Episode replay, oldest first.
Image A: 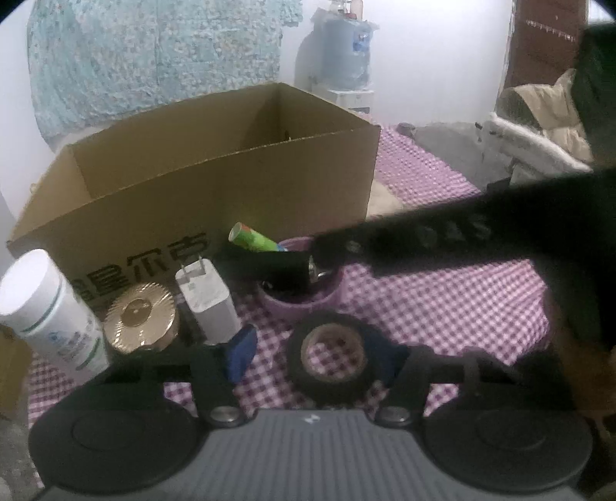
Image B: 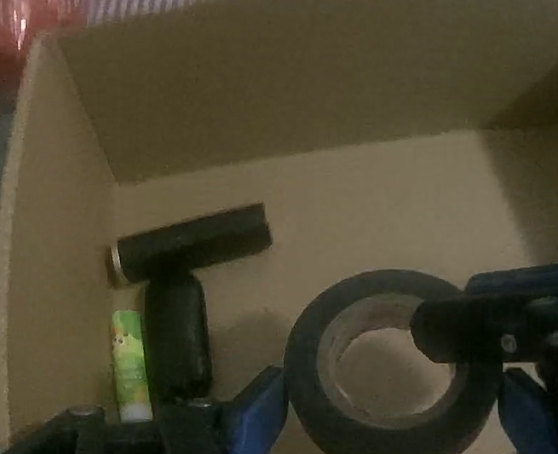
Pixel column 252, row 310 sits 9.6 inches from the camera.
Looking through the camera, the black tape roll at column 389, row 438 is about 4.5 inches away.
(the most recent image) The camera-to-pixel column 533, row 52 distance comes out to 9.8 inches.
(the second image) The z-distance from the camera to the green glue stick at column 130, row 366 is 8.4 inches.
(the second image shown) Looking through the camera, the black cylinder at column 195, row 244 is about 9.4 inches away.
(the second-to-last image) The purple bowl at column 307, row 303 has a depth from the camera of 8.1 inches.
